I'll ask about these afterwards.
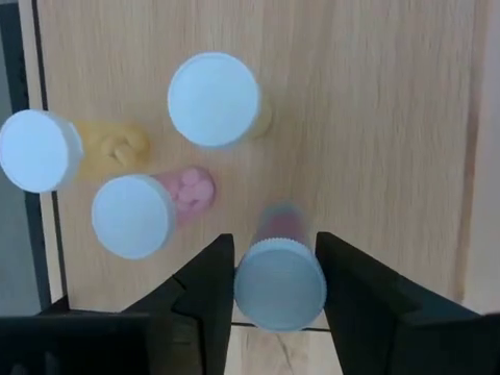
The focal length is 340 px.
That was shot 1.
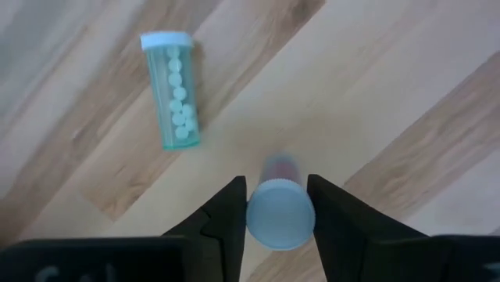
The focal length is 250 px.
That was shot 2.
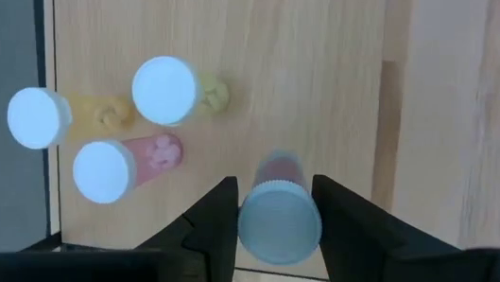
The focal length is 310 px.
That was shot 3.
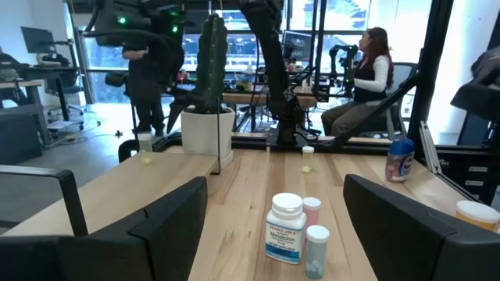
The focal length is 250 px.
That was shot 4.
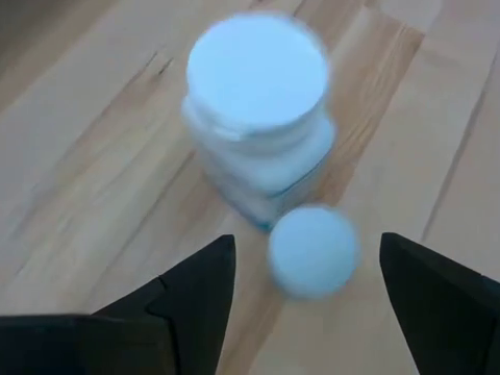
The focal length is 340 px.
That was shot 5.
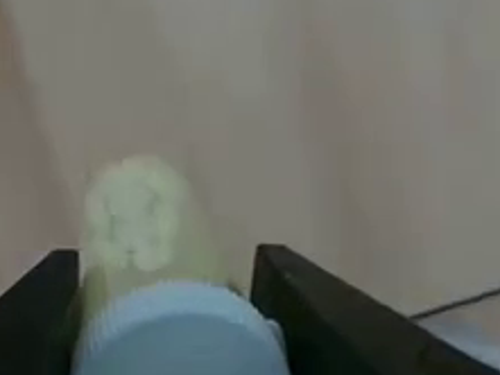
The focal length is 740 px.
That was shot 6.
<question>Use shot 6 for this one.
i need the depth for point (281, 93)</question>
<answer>17 centimetres</answer>
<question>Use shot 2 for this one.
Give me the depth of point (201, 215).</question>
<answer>7 centimetres</answer>
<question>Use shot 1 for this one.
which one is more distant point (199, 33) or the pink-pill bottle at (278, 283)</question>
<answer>point (199, 33)</answer>
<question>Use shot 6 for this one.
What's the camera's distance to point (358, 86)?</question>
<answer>17 centimetres</answer>
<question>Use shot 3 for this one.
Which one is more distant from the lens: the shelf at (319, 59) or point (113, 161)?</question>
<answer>the shelf at (319, 59)</answer>
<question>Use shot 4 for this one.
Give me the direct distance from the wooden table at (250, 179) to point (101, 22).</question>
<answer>40 centimetres</answer>
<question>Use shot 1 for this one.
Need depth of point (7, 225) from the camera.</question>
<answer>120 centimetres</answer>
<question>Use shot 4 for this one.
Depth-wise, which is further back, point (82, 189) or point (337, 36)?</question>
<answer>point (337, 36)</answer>
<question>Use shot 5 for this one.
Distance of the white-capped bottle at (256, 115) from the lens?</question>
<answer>9 centimetres</answer>
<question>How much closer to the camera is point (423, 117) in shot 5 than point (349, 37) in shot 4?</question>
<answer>376 centimetres</answer>
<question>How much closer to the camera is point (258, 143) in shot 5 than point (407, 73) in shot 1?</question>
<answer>5 centimetres</answer>
